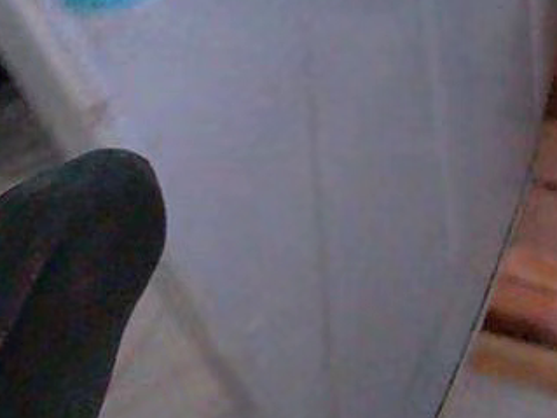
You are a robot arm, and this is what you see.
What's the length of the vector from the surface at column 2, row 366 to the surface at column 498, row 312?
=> about 78.8 cm
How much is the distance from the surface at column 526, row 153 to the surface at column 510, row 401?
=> about 28.1 cm
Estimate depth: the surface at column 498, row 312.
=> about 79.9 cm
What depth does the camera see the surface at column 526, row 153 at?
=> about 75.9 cm
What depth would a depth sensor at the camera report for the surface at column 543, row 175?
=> about 76.2 cm
